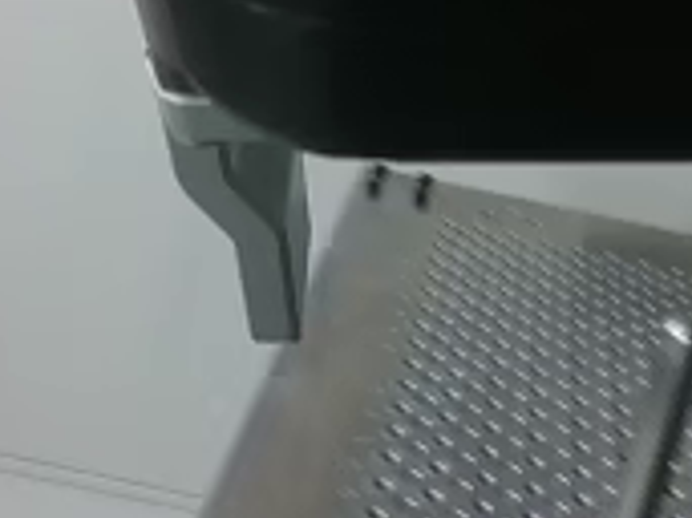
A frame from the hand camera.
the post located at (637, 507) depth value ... 0.3 meters
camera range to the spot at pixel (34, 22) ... 1.3 meters
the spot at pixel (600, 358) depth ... 0.6 meters
